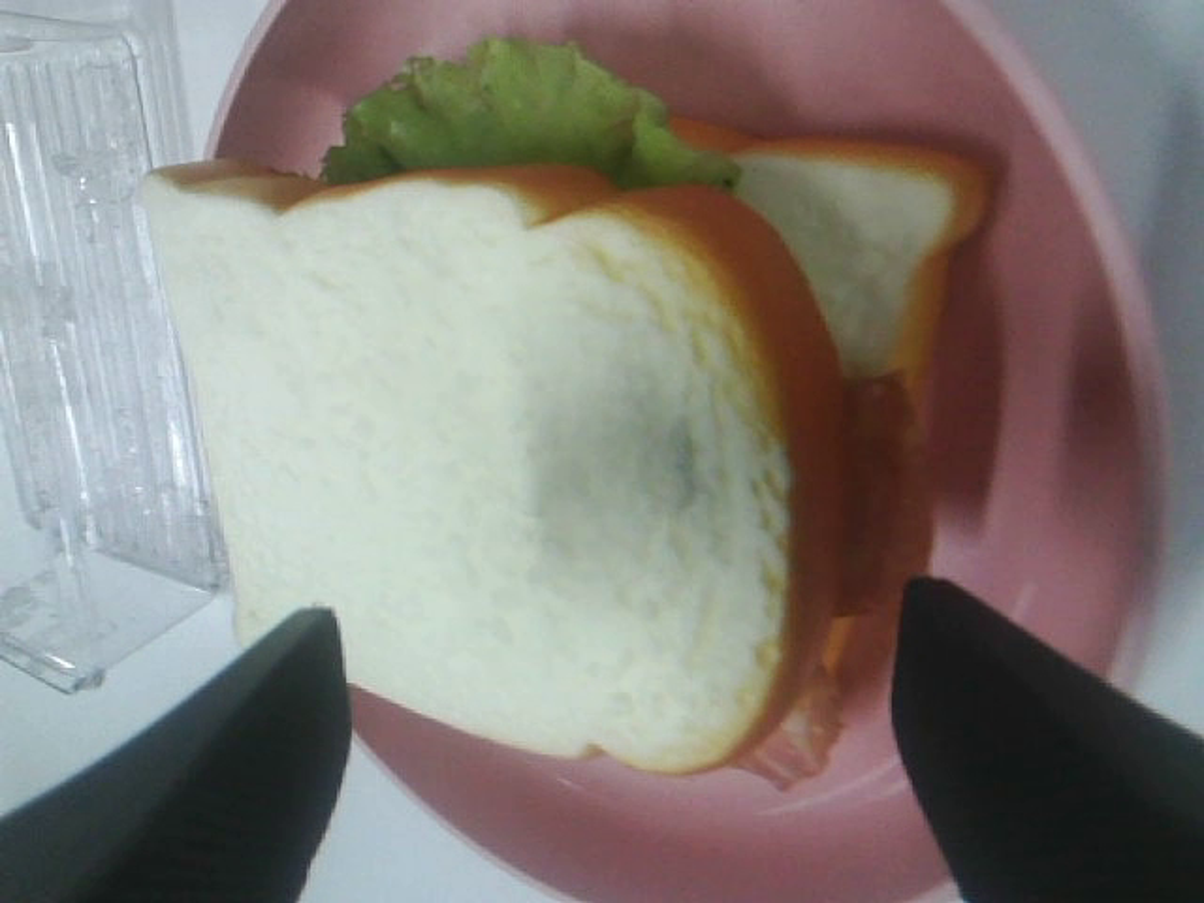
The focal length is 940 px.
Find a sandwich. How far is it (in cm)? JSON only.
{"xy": [557, 390], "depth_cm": 14.5}
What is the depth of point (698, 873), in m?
0.201
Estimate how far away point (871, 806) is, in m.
0.183
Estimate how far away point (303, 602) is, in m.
0.191
